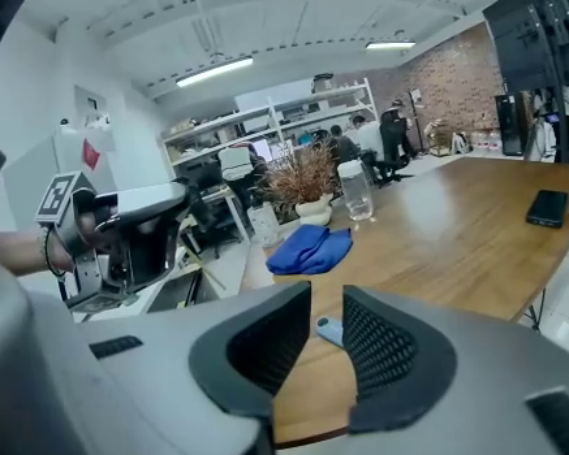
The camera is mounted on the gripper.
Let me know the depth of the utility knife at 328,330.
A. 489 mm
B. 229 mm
B.
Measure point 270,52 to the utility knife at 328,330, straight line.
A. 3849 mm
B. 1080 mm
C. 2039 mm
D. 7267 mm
A.
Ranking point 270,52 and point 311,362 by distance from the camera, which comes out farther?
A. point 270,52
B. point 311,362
A.
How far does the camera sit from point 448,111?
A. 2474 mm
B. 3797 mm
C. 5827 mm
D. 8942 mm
A.
